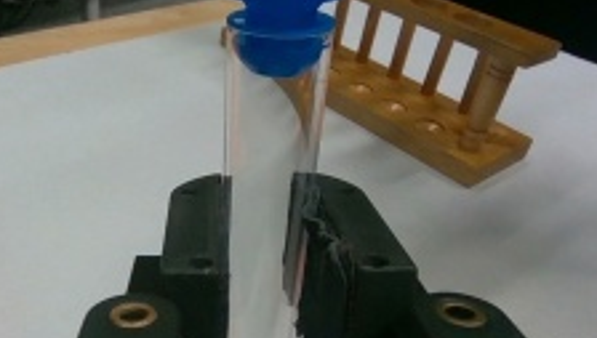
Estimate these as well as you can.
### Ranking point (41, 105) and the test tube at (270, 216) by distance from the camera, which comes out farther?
point (41, 105)

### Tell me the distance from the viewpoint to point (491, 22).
14.1 inches

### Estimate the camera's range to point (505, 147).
15.2 inches

